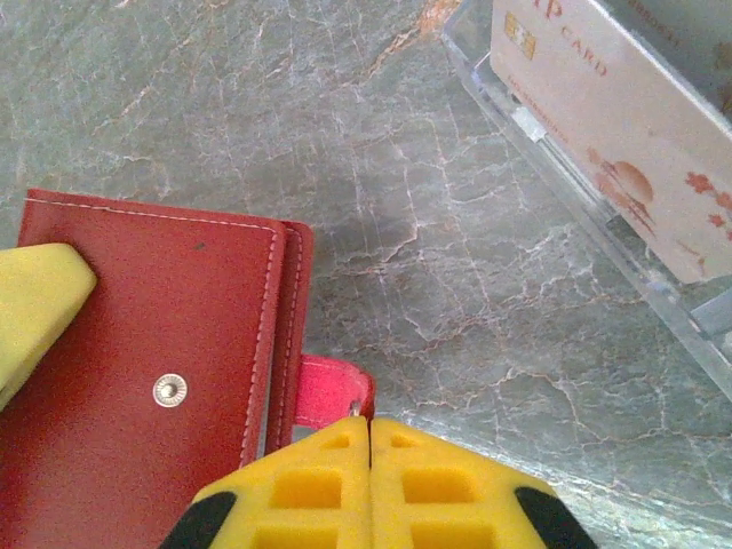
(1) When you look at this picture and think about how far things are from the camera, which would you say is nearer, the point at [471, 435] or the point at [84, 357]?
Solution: That would be the point at [84, 357].
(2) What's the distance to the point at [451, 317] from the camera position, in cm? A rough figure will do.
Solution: 16 centimeters or so.
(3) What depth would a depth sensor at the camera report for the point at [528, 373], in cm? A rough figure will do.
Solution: Maybe 15 centimeters.
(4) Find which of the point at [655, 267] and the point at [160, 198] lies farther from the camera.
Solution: The point at [160, 198] sits farther back.
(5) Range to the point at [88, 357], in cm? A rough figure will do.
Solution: It's about 12 centimeters away.
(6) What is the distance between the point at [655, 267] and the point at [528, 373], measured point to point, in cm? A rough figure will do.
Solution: approx 5 centimeters
